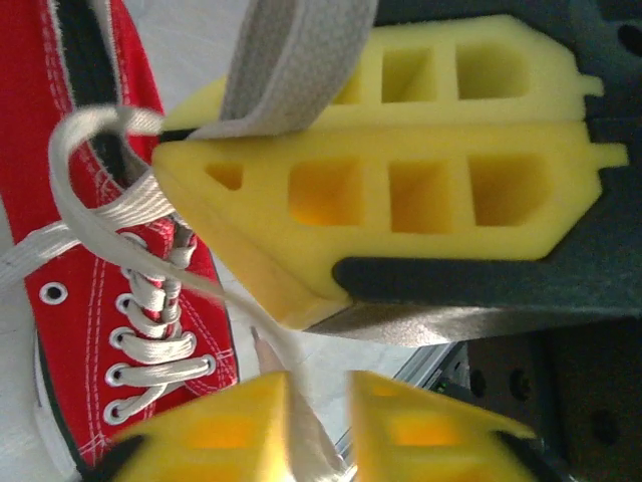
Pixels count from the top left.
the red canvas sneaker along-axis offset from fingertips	0.051 meters
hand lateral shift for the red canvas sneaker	left by 0.072 meters
